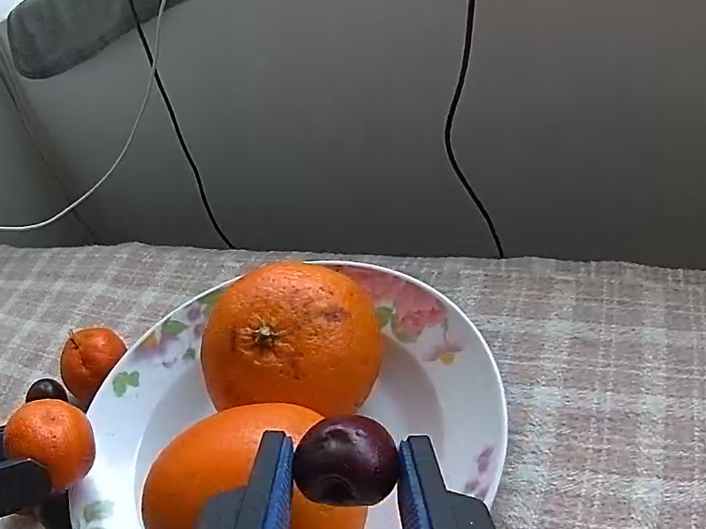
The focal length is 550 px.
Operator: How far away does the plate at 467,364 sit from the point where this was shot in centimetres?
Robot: 20.3 centimeters
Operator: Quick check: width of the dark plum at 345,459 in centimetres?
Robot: 2.3 centimeters
